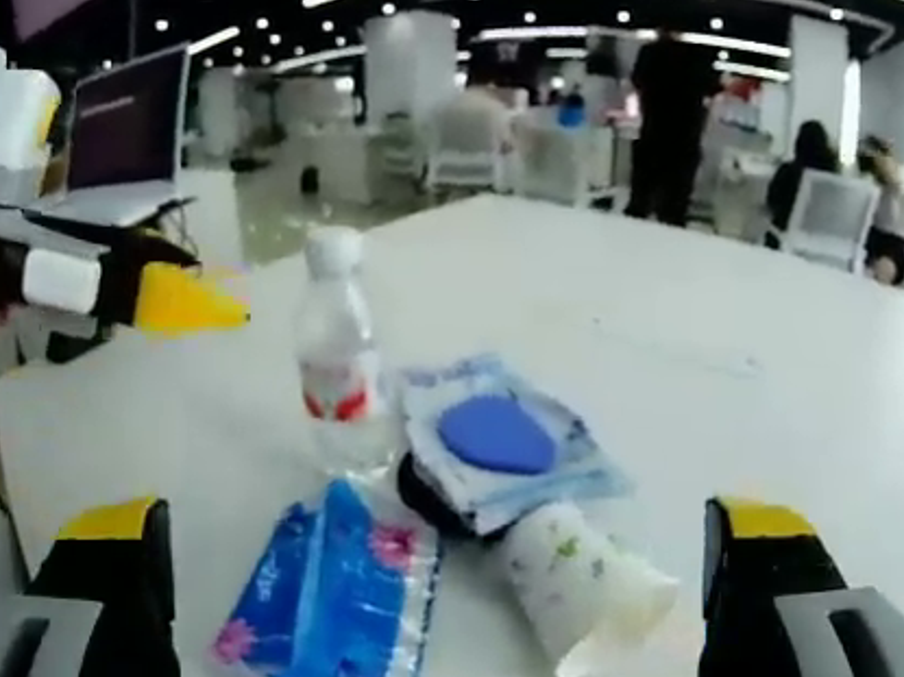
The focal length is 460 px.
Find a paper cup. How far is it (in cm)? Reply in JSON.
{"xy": [595, 601], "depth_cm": 15.6}
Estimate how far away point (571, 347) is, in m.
0.474
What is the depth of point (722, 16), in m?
3.995
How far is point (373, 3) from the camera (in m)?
4.588
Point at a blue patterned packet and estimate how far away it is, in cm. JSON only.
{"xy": [325, 628], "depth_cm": 18.0}
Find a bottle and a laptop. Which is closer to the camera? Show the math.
Bottle: at (349, 405), depth ~ 27.0 cm
Laptop: at (127, 107), depth ~ 60.0 cm
Comparison: 27.0 < 60.0
Closer: bottle
